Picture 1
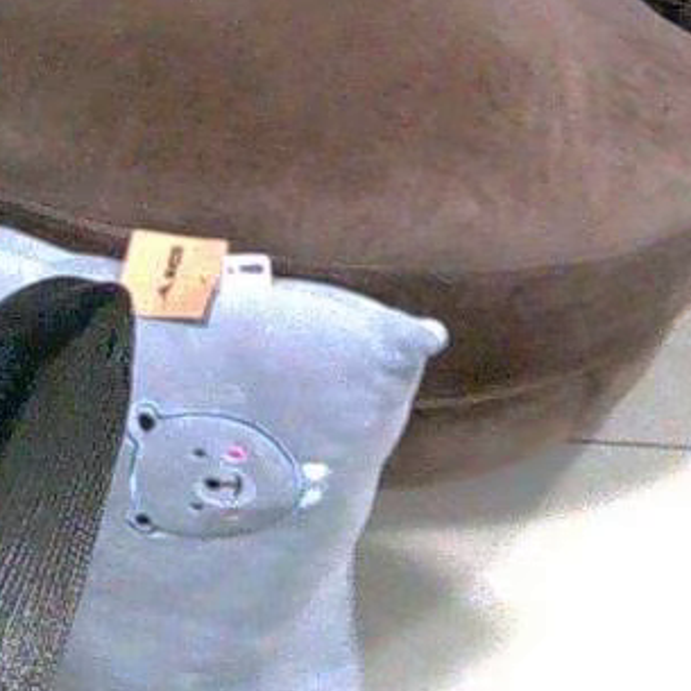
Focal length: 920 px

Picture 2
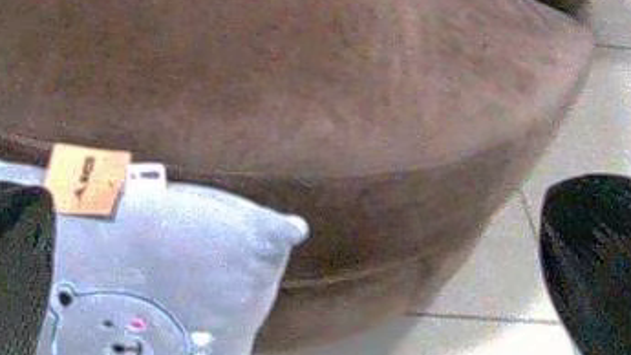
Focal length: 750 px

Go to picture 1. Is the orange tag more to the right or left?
left
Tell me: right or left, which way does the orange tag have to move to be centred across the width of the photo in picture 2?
right
